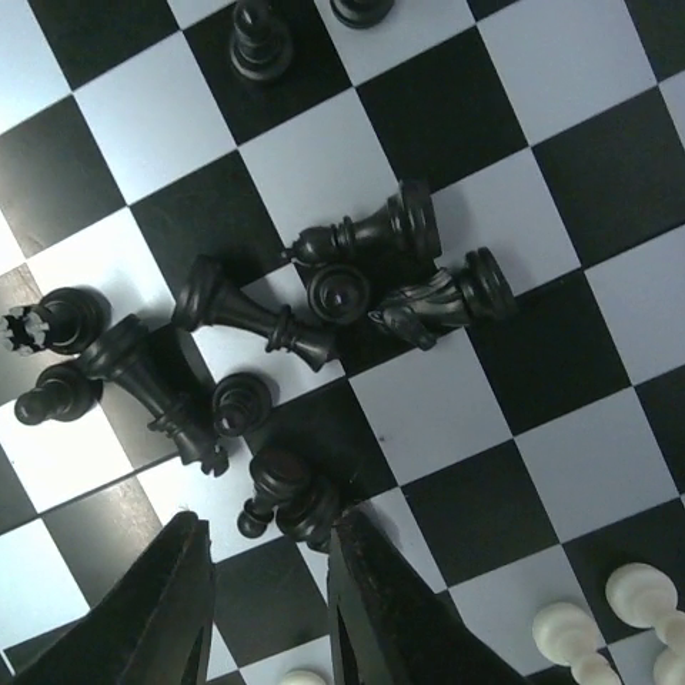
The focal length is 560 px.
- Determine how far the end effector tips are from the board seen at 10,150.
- 5 inches
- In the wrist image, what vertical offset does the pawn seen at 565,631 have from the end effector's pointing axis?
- Down by 2 inches
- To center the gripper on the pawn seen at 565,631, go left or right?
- Right
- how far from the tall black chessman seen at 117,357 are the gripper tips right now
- 2 inches
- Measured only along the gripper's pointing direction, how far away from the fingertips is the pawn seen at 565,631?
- 1 inch
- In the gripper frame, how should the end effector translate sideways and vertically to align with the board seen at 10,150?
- Left by 3 inches, then up by 2 inches
